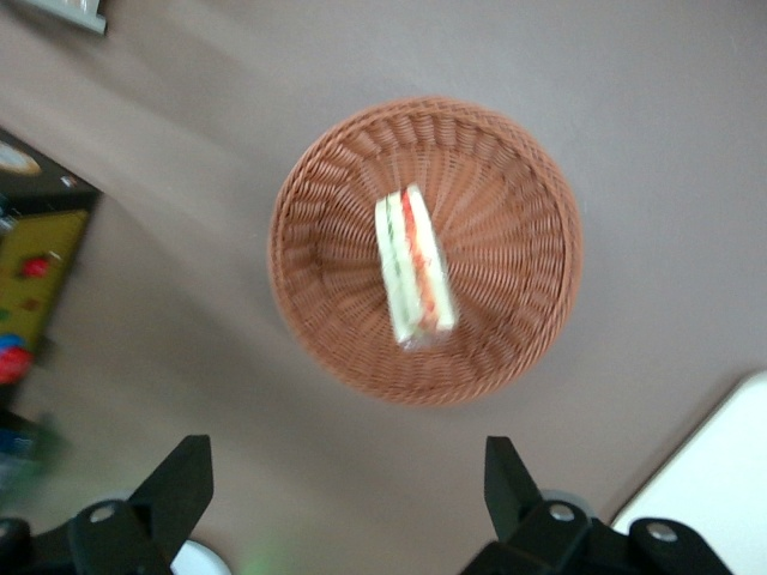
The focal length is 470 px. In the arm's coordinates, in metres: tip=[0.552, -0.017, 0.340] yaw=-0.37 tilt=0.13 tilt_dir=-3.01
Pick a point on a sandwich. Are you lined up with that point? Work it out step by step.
Sandwich: at (416, 270)
Spot straight below the gripper: (402, 294)
Offset right in the picture ≈ 0.010 m
Offset up in the picture ≈ 0.018 m
Picture right, in the arm's axes = (cos(yaw), sin(yaw)) = (cos(-0.37), sin(-0.37)) = (0.932, -0.362)
Picture up, in the arm's axes = (-sin(yaw), cos(yaw)) = (0.362, 0.932)
Move = offset right * picture right + offset up * picture up = 0.010 * (0.932, -0.362) + 0.018 * (0.362, 0.932) = (0.016, 0.013) m
New position = tip + move = (0.552, -0.017) + (0.016, 0.013) = (0.568, -0.004) m
Distance to move = sqrt(0.016^2 + 0.013^2) = 0.021 m
Lined up (within 0.02 m)? 0.021 >= 0.02, so no
